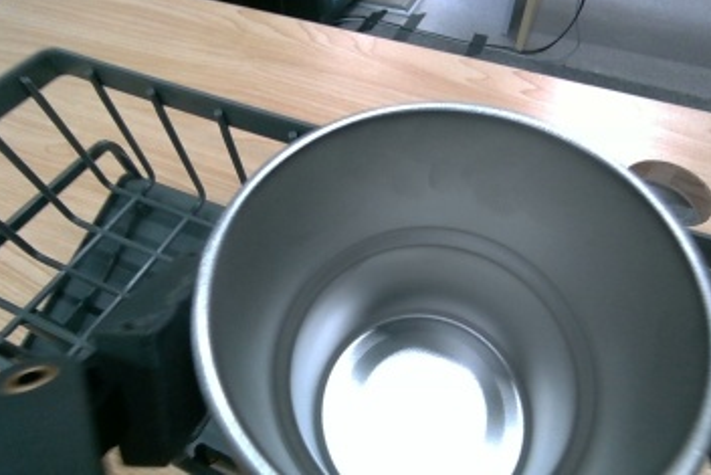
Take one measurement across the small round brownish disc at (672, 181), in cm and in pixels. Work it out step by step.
True size ≈ 4.5 cm
Opposite edges: (650, 159), (707, 216)
Size in the image = √((707 − 650)² + (216 − 159)²) = 81 px
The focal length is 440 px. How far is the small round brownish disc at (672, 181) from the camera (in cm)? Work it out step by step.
Distance = focal length × true size ÷ size in the image = 440 × 4.5 ÷ 81 = 24.4 cm
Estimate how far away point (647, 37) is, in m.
1.619
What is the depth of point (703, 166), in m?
0.260
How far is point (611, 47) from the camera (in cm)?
158.3
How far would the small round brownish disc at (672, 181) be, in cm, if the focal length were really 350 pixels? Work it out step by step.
Distance = focal length × true size ÷ size in the image = 350 × 4.5 ÷ 81 = 19.4 cm
